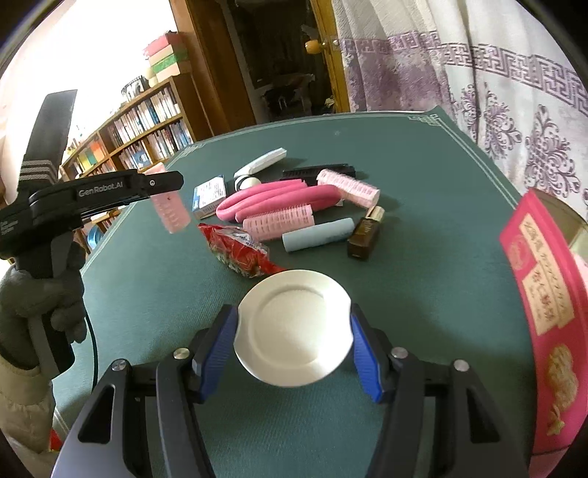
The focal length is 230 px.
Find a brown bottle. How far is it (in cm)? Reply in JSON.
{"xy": [365, 233], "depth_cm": 18.9}
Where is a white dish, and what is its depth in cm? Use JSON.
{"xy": [292, 327], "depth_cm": 10.7}
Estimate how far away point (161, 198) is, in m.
0.179
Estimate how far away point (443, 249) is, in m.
0.178
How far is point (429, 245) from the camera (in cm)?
18.5
